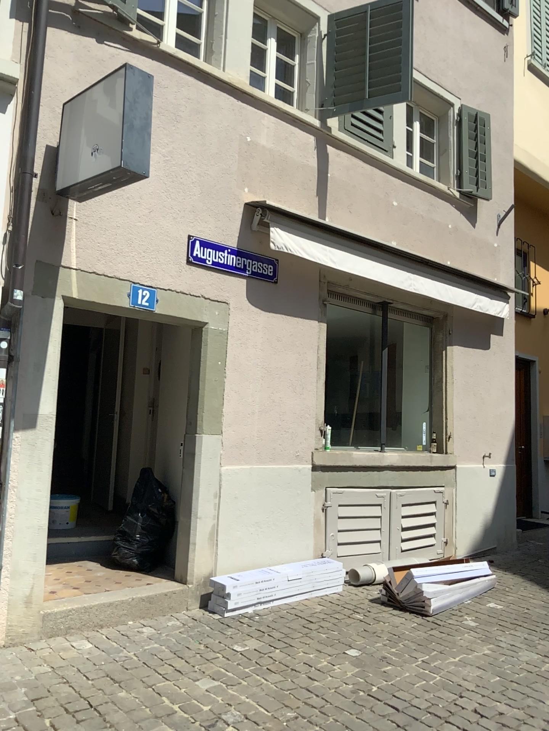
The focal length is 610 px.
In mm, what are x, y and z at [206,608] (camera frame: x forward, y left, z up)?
(4340, 497, -1747)

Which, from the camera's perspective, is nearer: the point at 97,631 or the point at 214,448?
the point at 97,631

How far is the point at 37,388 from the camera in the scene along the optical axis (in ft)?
12.1

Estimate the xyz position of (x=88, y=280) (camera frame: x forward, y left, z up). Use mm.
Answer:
(4023, 1235, 553)

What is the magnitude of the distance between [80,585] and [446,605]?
271 cm

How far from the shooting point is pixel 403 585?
4598 mm

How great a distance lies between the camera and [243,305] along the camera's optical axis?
4871 millimetres

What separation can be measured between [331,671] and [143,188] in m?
3.34

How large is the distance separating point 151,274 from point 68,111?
1.16m

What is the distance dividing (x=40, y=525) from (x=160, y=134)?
2.79m

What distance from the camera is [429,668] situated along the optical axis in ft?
11.7

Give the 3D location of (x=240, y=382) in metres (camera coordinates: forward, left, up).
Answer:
(4.82, 0.28, -0.15)

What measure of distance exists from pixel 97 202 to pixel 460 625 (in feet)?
12.6

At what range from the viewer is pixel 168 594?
14.4ft

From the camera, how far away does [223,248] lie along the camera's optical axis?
4715 mm

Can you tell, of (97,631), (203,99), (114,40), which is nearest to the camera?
(97,631)

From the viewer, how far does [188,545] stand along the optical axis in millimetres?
4609

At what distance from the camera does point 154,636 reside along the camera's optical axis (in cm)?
378

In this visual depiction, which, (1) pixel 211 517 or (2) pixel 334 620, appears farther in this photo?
(1) pixel 211 517

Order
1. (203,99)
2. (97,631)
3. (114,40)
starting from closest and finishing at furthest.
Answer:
(97,631)
(114,40)
(203,99)

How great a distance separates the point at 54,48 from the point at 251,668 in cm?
399

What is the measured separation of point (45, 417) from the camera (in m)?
3.70
